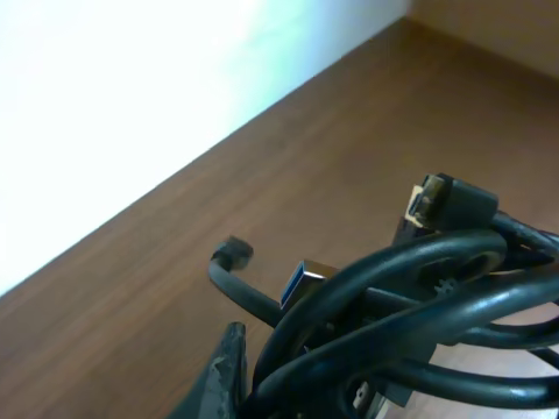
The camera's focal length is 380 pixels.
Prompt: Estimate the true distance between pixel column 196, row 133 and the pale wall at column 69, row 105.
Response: approximately 18.8 cm

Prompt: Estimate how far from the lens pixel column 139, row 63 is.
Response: approximately 40.0 cm

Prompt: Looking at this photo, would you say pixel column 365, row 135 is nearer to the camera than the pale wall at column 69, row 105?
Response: no

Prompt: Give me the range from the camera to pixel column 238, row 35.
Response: approximately 48.7 cm

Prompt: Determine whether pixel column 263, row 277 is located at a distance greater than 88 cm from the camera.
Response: no

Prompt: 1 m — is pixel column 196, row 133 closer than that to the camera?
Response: yes

